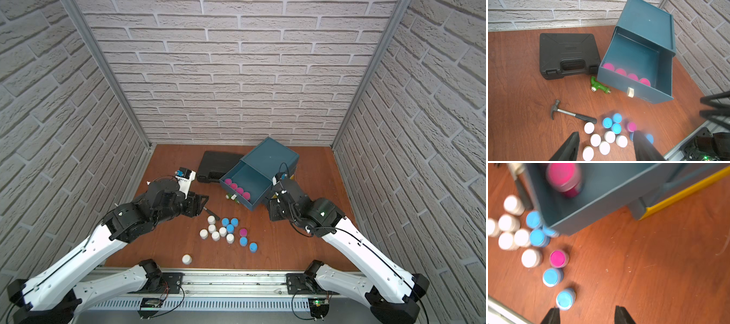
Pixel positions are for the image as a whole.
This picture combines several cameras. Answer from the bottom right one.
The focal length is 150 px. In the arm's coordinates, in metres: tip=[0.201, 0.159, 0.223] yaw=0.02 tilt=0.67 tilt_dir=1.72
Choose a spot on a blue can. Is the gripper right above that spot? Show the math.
Blue can: at (565, 299)
Spot straight below the gripper: (600, 282)
Offset right in the image ≈ -0.066 m
Offset up in the image ≈ -0.027 m
Image right, in the arm's axes = (cos(yaw), sin(yaw)) = (cos(0.02), sin(0.02)) = (1.000, 0.020)
Image up, in the arm's axes = (-sin(yaw), cos(yaw)) = (-0.020, 1.000)
Move = offset right × image right + offset up × image up = -0.066 × (1.000, 0.020) + (-0.027) × (-0.020, 1.000) = (-0.065, -0.028) m
Goal = tip + move = (0.201, 0.159) + (-0.065, -0.028) = (0.136, 0.131) m
Distance to move = √((-0.065)² + (-0.028)²) = 0.071 m
Lined up (within 0.02 m)? 0.071 ≥ 0.02, so no
